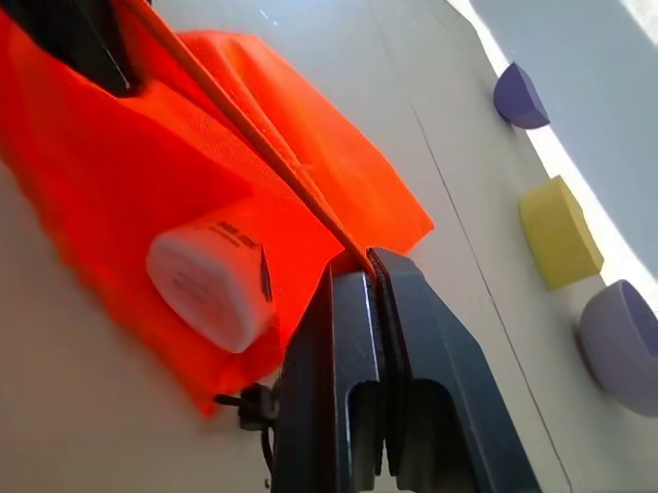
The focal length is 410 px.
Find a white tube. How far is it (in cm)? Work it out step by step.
Position in the image: (212, 282)
Endpoints: (170, 231), (266, 327)
Size in the image = √((266 − 170)² + (327 − 231)²) = 136 px
Actual size ≈ 4.1 cm
Distance = focal length × actual size ÷ size in the image = 410 × 4.1 ÷ 136 = 12.4 cm
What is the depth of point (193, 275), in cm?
12.1
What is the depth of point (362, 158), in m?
0.239
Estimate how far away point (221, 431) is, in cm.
13.1
